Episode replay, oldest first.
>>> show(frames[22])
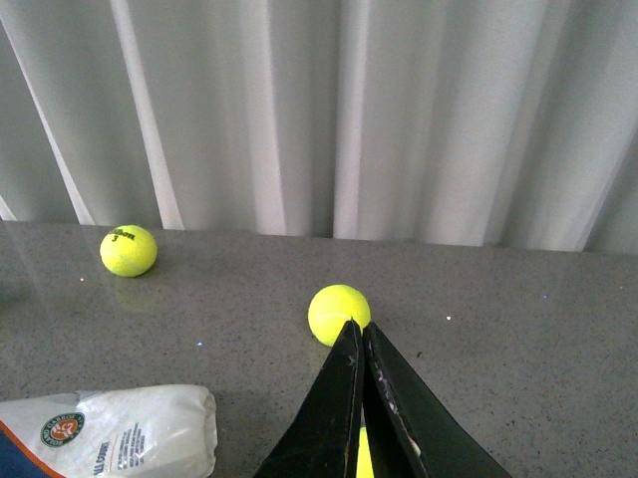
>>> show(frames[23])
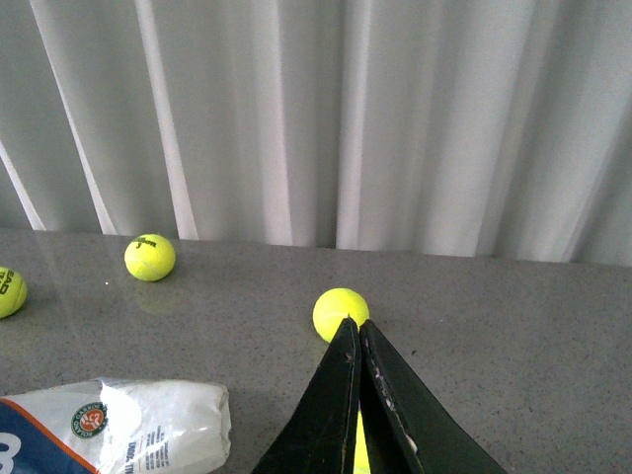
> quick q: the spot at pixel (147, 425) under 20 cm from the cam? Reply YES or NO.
NO.
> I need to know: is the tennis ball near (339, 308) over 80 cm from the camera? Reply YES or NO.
NO.
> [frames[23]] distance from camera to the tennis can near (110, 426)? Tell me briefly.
Around 31.1 cm.
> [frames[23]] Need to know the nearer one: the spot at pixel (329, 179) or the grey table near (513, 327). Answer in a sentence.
The grey table near (513, 327) is closer to the camera.
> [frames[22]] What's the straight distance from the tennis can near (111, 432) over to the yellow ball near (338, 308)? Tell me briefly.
About 22.1 cm.
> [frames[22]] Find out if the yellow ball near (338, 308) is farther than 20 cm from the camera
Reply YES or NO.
YES.
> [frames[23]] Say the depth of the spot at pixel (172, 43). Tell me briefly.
About 52.8 cm from the camera.
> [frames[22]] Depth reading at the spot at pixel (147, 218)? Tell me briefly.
Roughly 68.9 cm.
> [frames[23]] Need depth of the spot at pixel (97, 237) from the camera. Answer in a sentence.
It's about 71.1 cm away.
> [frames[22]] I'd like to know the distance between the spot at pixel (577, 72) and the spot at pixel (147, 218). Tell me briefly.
Roughly 67.8 cm.
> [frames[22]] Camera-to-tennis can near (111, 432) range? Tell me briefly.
Maybe 28.4 cm.
